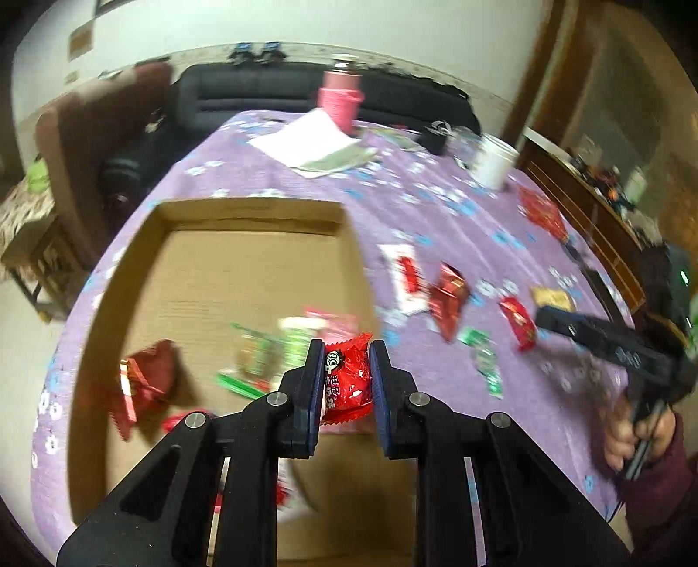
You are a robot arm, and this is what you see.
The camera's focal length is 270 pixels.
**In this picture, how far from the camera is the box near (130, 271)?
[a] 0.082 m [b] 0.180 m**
b

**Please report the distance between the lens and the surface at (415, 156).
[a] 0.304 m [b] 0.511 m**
b

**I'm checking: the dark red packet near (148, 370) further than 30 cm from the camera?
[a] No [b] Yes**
a

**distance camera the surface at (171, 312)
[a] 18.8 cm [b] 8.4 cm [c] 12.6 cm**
a

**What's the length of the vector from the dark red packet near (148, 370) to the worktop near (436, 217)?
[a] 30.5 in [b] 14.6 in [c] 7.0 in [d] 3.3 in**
b

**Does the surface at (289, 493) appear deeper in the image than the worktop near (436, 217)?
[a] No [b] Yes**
a

